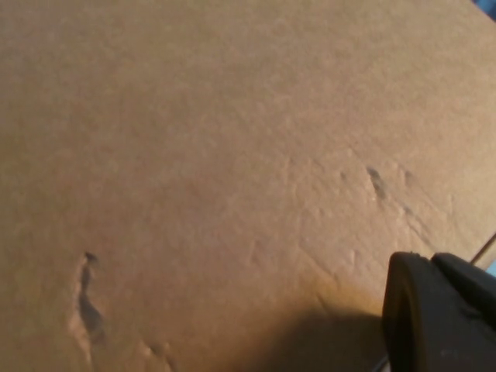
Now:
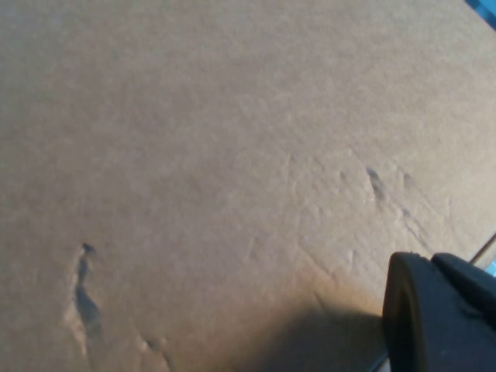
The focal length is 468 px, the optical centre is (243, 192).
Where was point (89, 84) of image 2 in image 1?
[87, 96]
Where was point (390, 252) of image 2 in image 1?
[392, 251]
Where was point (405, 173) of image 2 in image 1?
[406, 171]
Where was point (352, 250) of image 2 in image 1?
[354, 250]
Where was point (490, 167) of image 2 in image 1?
[493, 161]
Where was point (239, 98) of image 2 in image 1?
[236, 102]
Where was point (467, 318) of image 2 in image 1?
on the gripper
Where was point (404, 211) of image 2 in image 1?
[406, 209]
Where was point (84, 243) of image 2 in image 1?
[86, 253]
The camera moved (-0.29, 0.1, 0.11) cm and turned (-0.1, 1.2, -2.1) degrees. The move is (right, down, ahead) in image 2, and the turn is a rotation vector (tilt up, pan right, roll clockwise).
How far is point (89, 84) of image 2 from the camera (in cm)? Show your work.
In image 1: (87, 96)
Lens distortion: small
Corrected for the turn = (87, 96) rotated by (0.1, -1.2, 2.1) degrees = (80, 89)
Shift in x = 80 − 89 = -9 px, too small to triangulate
Estimated depth ≈ 13.0 cm
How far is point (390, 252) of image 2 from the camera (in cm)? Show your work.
In image 1: (392, 251)
Lens distortion: small
Corrected for the turn = (392, 251) rotated by (0.1, -1.2, 2.1) degrees = (379, 255)
Shift in x = 379 − 390 = -11 px
Pixels from centre = 379 − 243 = 136 px
Depth = (focal length × move right − pixels from centre × move ahead) ÷ shift = (468 × (-0.29) − 136 × 0.11) ÷ (-11) = (-135.72 − 14.96) ÷ (-11) = -150.68 ÷ (-11) = 13.7 cm
